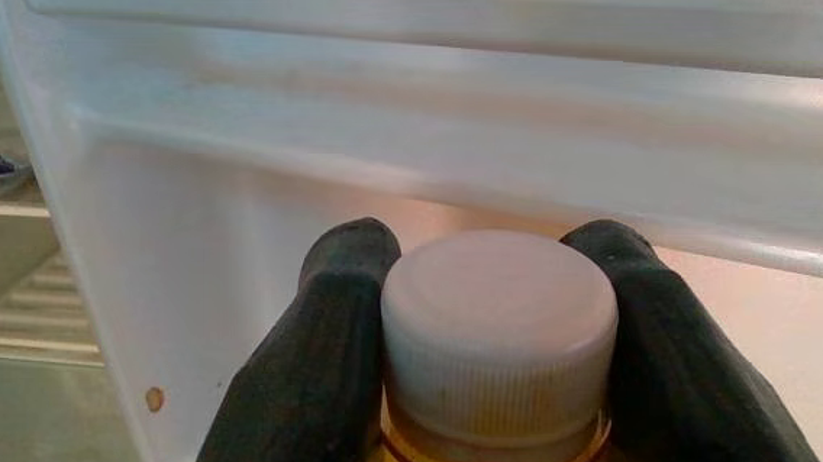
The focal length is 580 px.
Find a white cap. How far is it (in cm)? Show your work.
Location: (500, 317)
Opposite edges: (386, 336), (607, 365)
Size in pixels = √((607 - 386)² + (365 - 336)²) = 223 px
Actual size ≈ 2.5 cm
Depth = focal length · actual size / size in pixels = 580 · 2.5 / 223 = 6.5 cm
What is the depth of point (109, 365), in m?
0.248
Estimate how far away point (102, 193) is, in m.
0.217
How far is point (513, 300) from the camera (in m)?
0.068
